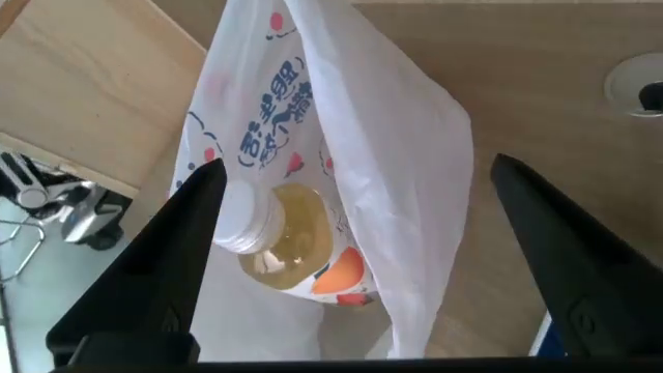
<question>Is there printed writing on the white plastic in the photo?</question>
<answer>Yes, in blue characters.</answer>
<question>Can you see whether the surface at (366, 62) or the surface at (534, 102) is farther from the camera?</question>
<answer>surface at (534, 102)</answer>
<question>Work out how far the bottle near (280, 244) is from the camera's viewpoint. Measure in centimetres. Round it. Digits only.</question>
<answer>19</answer>
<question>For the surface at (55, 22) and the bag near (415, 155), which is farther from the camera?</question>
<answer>surface at (55, 22)</answer>
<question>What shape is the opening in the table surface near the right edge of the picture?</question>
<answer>It is round, with a pale rim.</answer>
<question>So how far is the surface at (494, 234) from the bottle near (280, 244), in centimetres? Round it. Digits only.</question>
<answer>19</answer>
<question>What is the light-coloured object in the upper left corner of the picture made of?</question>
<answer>It looks like a piece of pale wood, such as a board or box.</answer>
